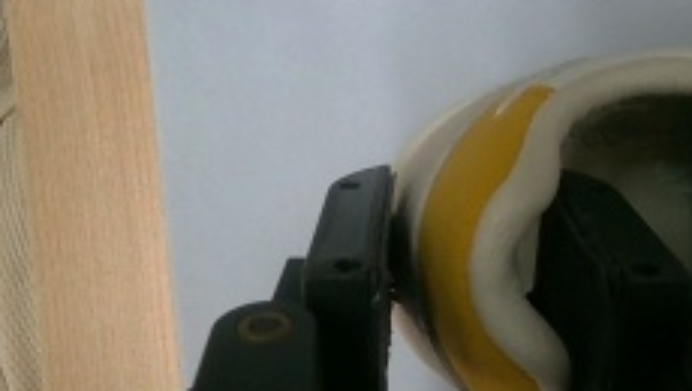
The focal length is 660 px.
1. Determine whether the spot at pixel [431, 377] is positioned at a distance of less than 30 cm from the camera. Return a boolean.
true
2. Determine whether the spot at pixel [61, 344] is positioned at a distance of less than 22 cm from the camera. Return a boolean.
true
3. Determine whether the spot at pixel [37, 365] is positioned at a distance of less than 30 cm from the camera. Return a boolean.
true
